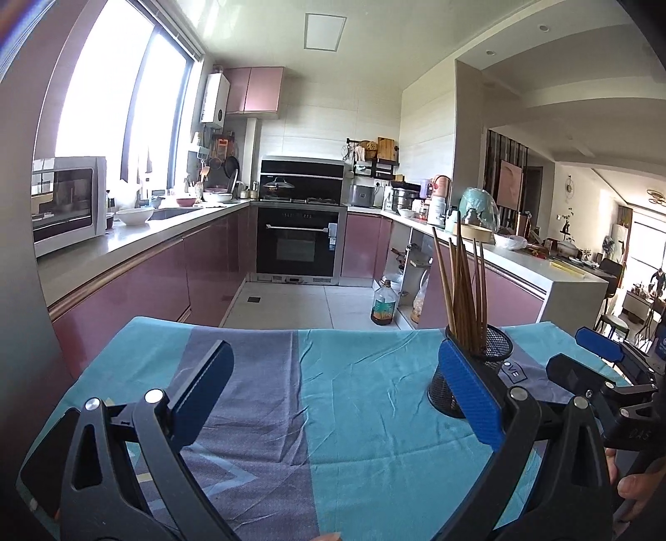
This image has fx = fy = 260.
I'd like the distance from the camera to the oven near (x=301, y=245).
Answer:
Approximately 2.40m.
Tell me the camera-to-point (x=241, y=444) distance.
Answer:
Around 0.21m.
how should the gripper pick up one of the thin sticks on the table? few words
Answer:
Pinch gently near the top, lift straight up
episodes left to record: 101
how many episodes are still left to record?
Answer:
There are 101 episodes left to record.
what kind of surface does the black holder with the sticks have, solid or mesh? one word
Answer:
Mesh
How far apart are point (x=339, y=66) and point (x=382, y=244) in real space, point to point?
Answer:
Just about 1.91m.
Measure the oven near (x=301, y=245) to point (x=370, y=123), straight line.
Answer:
1.63m or so.
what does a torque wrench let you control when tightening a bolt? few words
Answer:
How much torque is applied
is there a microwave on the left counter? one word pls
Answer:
Yes
